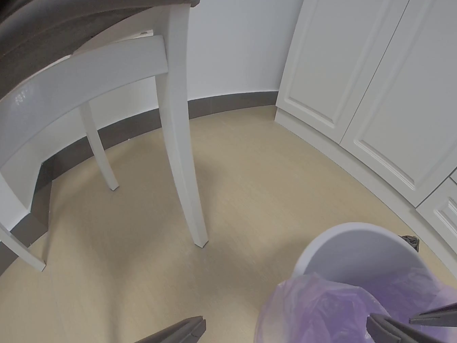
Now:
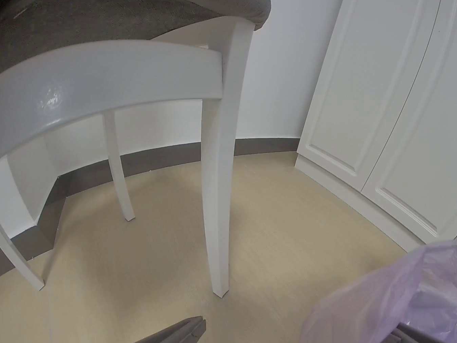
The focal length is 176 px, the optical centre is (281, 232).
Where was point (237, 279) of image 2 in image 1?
[215, 231]
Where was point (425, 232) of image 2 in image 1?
[402, 185]
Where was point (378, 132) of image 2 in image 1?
[356, 84]
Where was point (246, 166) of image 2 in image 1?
[224, 123]
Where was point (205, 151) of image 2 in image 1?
[164, 117]
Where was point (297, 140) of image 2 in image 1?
[275, 93]
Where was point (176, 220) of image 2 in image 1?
[157, 183]
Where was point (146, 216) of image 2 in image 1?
[129, 183]
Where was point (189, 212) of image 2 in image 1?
[168, 174]
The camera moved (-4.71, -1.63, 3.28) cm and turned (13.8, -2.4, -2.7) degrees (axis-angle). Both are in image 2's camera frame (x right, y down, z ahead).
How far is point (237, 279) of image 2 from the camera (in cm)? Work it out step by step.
Same point in image 1: (215, 231)
Lens distortion: small
Without the rotation = (215, 231) rotated by (-13.8, 2.4, 2.7) degrees = (221, 271)
Shift in x = 221 - 237 = -16 px
Pixels from centre = 221 - 281 = -60 px
Depth = (focal length * move right - pixels from centre * move ahead) / shift = (176 * (-4.71) - (-60) * 3.28) / (-16) = (-828.96 - (-196.8)) / (-16) = -632.16 / (-16) = 39.5 cm
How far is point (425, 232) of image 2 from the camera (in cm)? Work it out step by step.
Same point in image 1: (402, 185)
Lens distortion: too large to triangulate
Depth by eye ≈ 53.7 cm
